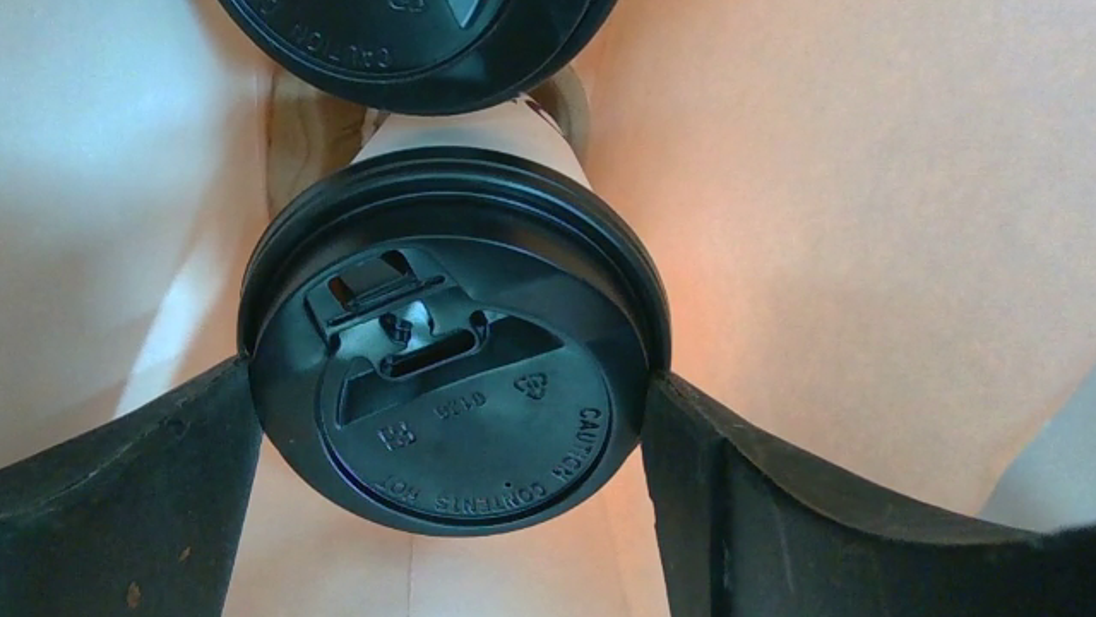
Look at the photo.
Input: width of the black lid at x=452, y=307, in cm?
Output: I'd put it at 8.2 centimeters.
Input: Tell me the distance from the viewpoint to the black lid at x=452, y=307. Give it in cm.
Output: 12.9 centimeters from the camera.
